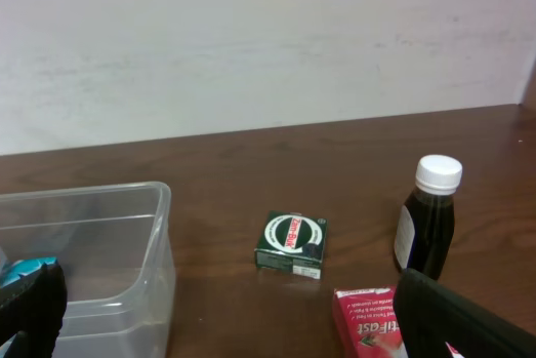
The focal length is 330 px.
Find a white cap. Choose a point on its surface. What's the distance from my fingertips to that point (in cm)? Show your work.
Where the fingertips would meet: pixel (228, 294), depth ≈ 9.5 cm
White cap: pixel (439, 174), depth ≈ 24.7 cm
Forward = object depth - fingertip depth = 24.7 - 9.5 = 15.2 cm
Right of the fingertips ≈ 15.7 cm
Down from the fingertips ≈ -3.3 cm
Distance = √(forward² + right² + down²) = √(15.2² + 15.7² + (-3.3)²) = 22.1 cm
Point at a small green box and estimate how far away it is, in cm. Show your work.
Position in the image: (292, 239)
Edge pixels: (261, 237), (323, 249)
Size in the image = √((323 - 261)² + (249 - 237)²) = 63 px
True size ≈ 6.0 cm
Depth = focal length · true size / size in the image = 330 · 6.0 / 63 = 31.4 cm
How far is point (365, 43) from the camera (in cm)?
54.4
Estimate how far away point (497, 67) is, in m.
0.57
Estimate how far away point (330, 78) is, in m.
0.57
